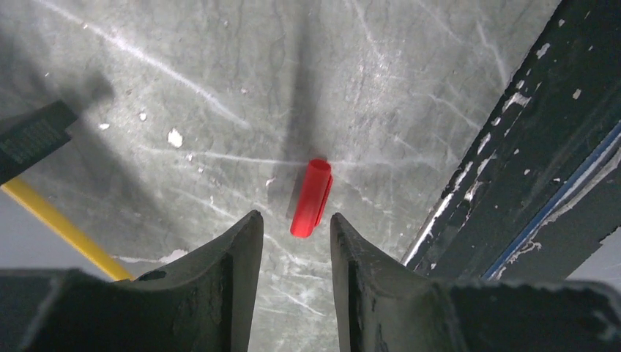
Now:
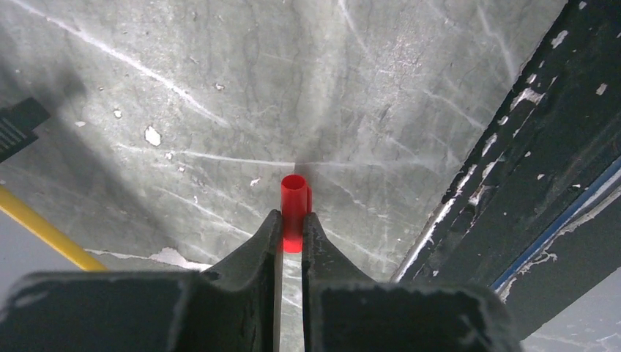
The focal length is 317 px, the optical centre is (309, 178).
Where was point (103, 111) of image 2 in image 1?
[129, 113]
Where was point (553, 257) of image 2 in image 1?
[537, 245]
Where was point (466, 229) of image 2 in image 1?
[461, 222]
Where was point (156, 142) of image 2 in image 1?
[178, 144]
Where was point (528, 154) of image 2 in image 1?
[516, 151]
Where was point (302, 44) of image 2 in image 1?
[324, 52]
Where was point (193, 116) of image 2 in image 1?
[217, 118]
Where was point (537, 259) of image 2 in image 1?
[524, 248]
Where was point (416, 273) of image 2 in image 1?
[415, 267]
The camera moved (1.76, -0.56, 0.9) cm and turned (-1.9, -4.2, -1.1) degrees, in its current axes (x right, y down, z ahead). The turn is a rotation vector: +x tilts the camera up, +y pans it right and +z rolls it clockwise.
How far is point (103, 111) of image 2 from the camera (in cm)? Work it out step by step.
Match in image 1: (129, 113)
Lens distortion: small
Without the rotation = (129, 113) rotated by (1.9, 4.2, 1.1) degrees = (159, 101)
Disparity in x = 159 - 103 = 56 px
Pixels from centre = 159 - 309 = -150 px
Depth = (focal length * move right - pixels from centre * move ahead) / disparity = (317 * 1.76 - (-150) * 0.9) / 56 = (557.92 - (-135)) / 56 = 692.92 / 56 = 12.4 cm
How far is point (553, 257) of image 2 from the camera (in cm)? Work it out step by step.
Match in image 1: (537, 245)
Lens distortion: small
Without the rotation = (537, 245) rotated by (1.9, 4.2, 1.1) degrees = (571, 242)
Disparity in x = 571 - 553 = 18 px
Pixels from centre = 571 - 309 = 262 px
Depth = (focal length * move right - pixels from centre * move ahead) / disparity = (317 * 1.76 - 262 * 0.9) / 18 = (557.92 - 235.8) / 18 = 322.12 / 18 = 17.9 cm
